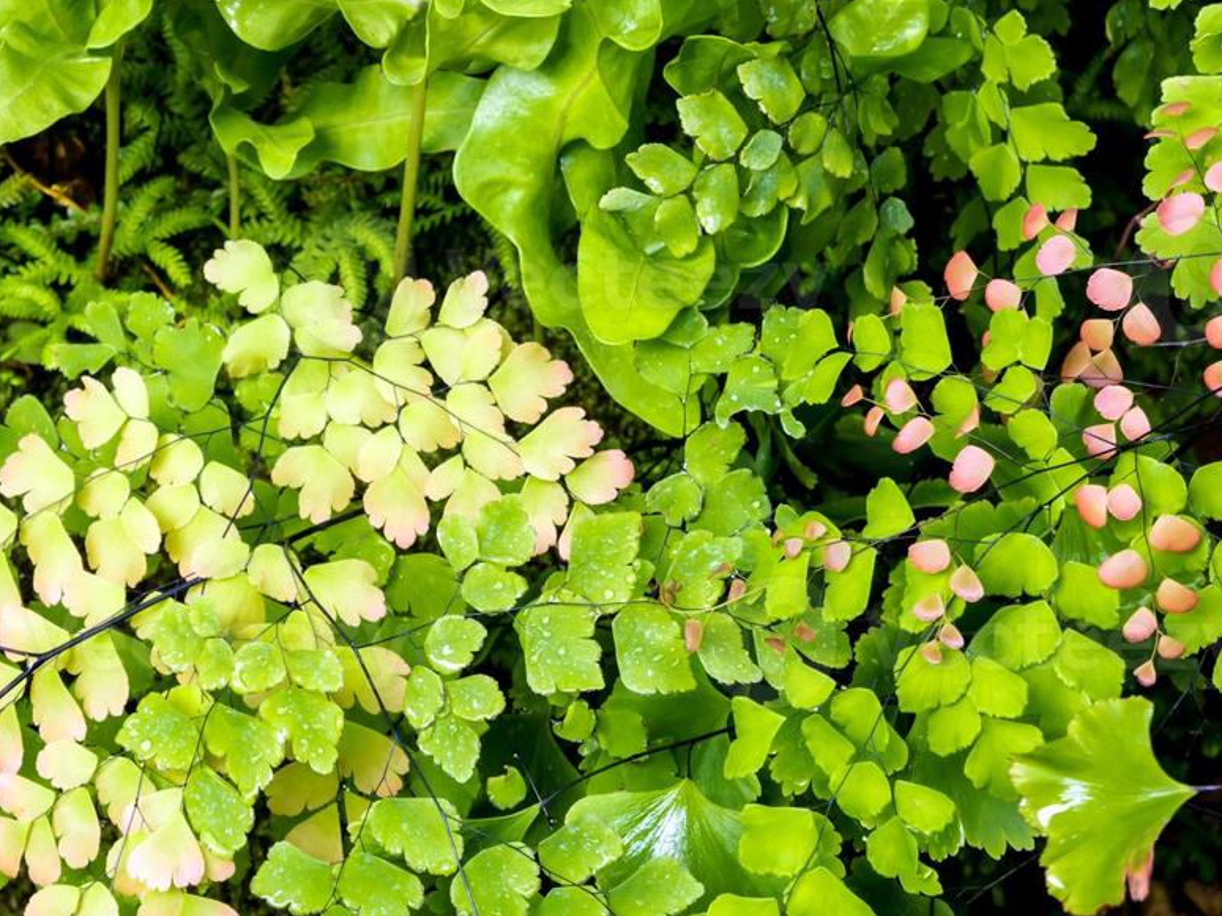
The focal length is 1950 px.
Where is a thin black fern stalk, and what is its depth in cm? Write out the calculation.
Pixel: (109, 160)
Opposite edges: (104, 279), (120, 41)
Size in the image = √((120 - 104)² + (279 - 41)²) = 239 px
True size ≈ 7.0 cm
Depth = focal length × true size / size in the image = 1950 × 7.0 / 239 = 57.1 cm
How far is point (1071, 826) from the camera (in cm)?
45.2
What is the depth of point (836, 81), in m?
0.519
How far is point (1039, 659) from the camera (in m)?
0.468
